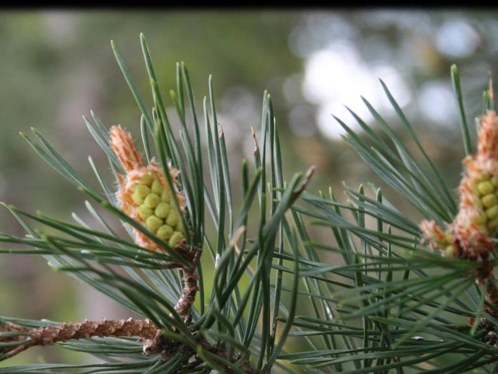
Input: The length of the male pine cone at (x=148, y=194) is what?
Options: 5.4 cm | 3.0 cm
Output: 3.0 cm
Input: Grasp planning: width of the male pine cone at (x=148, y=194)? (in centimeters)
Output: 1.4 cm
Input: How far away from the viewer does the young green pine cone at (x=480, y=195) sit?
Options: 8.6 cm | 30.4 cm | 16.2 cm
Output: 16.2 cm
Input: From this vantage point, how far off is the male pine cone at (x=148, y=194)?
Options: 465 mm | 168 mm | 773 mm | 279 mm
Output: 168 mm
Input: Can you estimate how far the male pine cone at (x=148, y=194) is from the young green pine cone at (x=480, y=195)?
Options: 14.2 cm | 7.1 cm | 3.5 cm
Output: 7.1 cm
